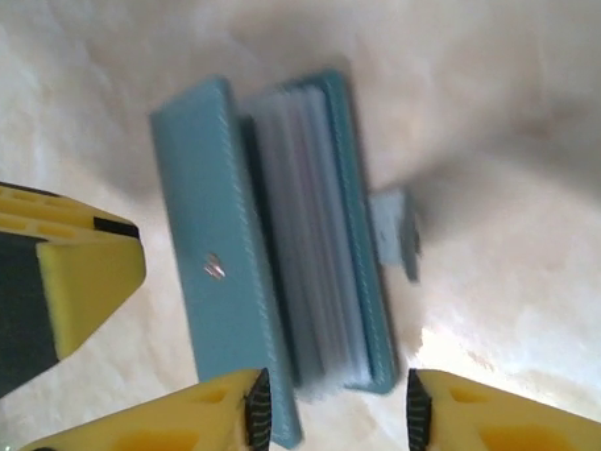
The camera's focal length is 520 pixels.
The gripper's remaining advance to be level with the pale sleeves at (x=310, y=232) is 2.6 in.
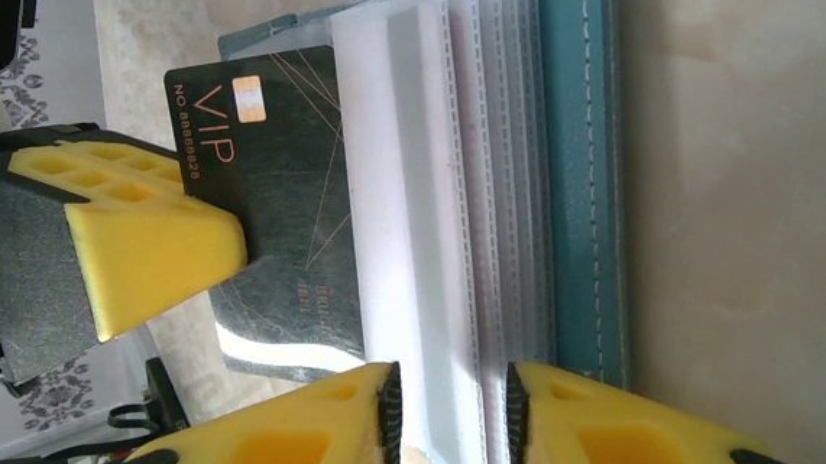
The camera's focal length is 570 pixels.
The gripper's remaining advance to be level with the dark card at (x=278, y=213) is 2.1 in.
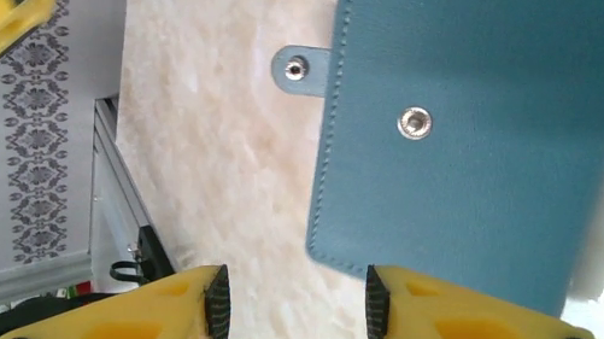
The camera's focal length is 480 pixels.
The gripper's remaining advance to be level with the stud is 1.7 in.
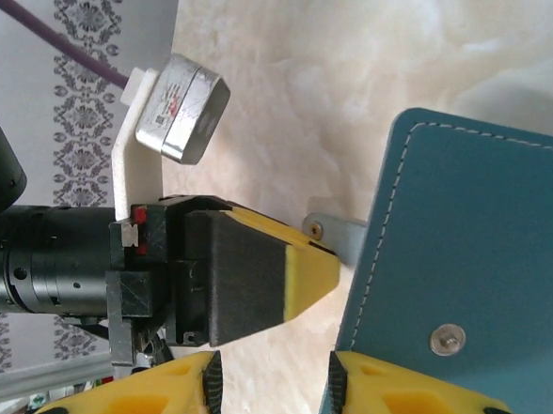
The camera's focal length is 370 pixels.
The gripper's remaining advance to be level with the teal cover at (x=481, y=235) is 0.3 in.
